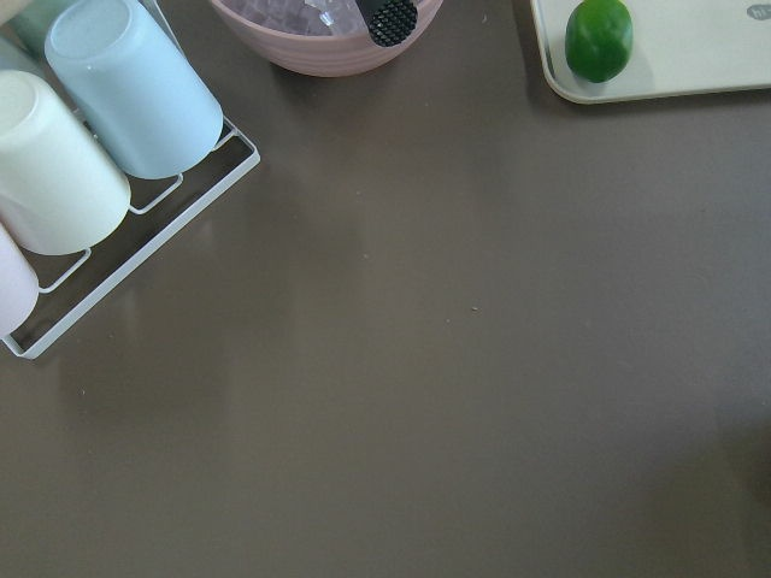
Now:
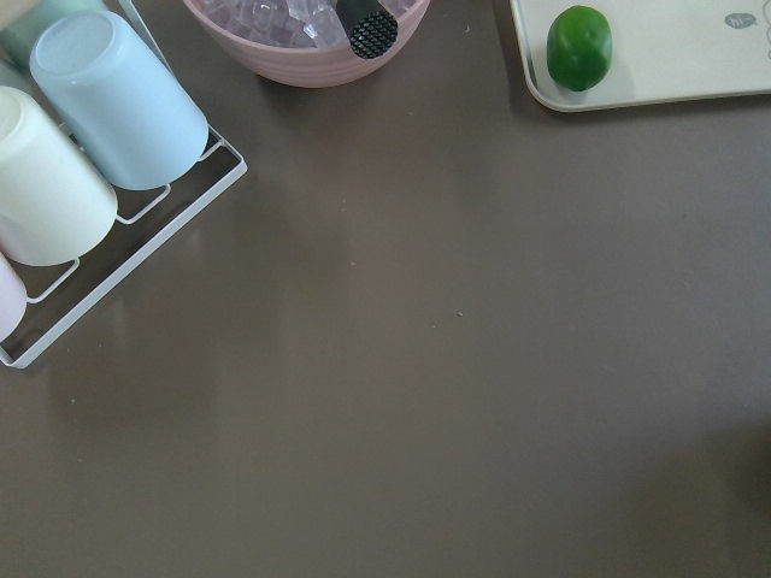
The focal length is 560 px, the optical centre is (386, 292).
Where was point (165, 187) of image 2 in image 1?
[178, 176]
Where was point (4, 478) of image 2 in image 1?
[14, 470]
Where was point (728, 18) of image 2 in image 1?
[750, 9]
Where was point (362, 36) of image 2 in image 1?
[381, 23]
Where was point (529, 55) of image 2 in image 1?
[547, 46]
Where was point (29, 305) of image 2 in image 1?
[40, 295]
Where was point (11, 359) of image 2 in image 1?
[21, 349]
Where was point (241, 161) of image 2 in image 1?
[254, 152]
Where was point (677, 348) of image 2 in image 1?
[695, 345]
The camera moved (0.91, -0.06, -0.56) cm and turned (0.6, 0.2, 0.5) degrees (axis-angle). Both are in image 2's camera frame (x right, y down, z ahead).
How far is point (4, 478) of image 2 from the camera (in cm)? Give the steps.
Match in image 1: (14, 470)
Lens distortion: small
Without the rotation = (14, 470) rotated by (-0.6, -0.2, -0.5) degrees = (11, 480)
Shift in x = 11 - 4 = 7 px, too small to triangulate
Estimated depth ≈ 38.6 cm
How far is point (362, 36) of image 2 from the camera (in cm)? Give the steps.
Match in image 1: (381, 23)
Lens distortion: small
Without the rotation = (381, 23) rotated by (-0.6, -0.2, -0.5) degrees = (377, 30)
Shift in x = 377 - 362 = 15 px
Pixels from centre = 377 - 386 = -9 px
Depth = (focal length * move right - pixels from centre * move ahead) / shift = (560 * 0.91 - (-9) * (-0.56)) / 15 = (509.6 - 5.04) / 15 = 504.56 / 15 = 33.6 cm
